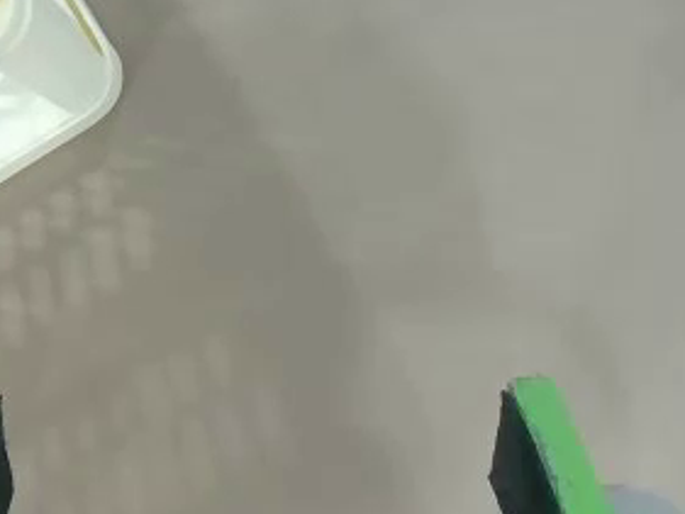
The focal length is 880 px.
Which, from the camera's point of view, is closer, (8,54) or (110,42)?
(8,54)

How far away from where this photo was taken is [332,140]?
25.3 centimetres

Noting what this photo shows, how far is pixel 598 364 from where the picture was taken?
9.91 inches

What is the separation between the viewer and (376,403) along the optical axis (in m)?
0.25

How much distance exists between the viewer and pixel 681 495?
0.826ft

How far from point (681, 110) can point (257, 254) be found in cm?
13.4

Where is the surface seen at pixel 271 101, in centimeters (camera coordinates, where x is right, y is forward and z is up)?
(-2.0, 25.3, 4.5)

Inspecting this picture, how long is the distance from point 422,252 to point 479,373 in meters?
0.04

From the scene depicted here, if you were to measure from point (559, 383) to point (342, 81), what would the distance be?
4.25 inches

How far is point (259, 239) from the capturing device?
25.3cm

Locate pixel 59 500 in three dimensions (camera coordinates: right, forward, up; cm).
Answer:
(-8.3, 25.2, -7.5)

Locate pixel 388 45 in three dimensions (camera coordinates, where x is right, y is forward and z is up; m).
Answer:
(0.014, 0.253, 0.061)

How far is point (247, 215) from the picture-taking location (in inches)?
9.95

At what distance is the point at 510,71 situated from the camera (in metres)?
0.25

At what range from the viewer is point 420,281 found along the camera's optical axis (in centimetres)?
25.2

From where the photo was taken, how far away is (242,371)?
0.828 ft

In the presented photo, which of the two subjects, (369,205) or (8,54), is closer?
(8,54)

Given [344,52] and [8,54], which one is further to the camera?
[344,52]

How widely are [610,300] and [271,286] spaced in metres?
0.10

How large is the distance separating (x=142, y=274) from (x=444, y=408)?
0.10m

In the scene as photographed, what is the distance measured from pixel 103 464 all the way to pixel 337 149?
11.6cm
